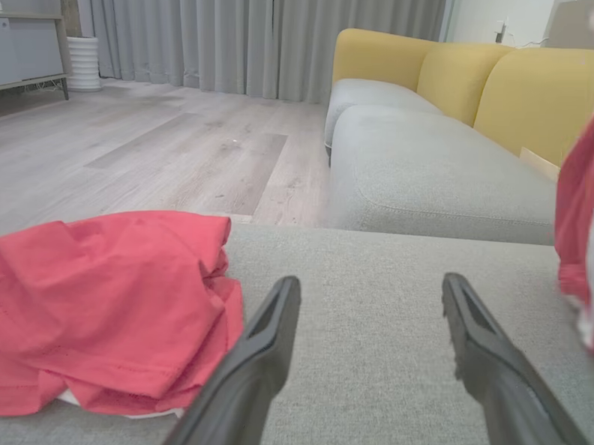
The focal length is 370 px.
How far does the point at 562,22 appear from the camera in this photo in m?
1.46

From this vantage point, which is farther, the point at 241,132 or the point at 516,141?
the point at 241,132

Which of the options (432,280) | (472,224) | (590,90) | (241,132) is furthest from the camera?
(241,132)

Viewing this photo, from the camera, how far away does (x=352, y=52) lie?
9.005 feet

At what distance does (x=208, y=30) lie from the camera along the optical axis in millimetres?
3559

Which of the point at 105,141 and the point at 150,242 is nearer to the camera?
the point at 150,242

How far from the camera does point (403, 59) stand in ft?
8.72

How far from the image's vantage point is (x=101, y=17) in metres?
3.58

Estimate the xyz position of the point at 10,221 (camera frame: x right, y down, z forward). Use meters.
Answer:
(-0.827, 0.001, 1.216)

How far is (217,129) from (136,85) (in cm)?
157.3

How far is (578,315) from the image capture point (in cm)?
29.4

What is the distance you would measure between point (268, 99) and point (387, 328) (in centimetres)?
360.4

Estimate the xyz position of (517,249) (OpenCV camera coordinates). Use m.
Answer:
(0.286, 0.034, 0.433)

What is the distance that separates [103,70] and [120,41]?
1.002 feet

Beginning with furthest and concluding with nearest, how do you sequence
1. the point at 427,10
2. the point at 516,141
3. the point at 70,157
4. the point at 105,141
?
the point at 427,10
the point at 105,141
the point at 70,157
the point at 516,141

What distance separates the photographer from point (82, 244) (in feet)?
0.95

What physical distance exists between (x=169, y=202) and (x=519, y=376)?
1424 millimetres

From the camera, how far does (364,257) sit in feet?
1.28

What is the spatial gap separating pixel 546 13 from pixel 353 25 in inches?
83.56

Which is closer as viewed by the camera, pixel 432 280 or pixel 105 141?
pixel 432 280

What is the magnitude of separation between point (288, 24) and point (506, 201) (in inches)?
132.09

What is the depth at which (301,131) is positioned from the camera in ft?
8.50

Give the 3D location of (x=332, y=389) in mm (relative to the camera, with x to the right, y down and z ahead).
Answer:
(23, 109, 232)
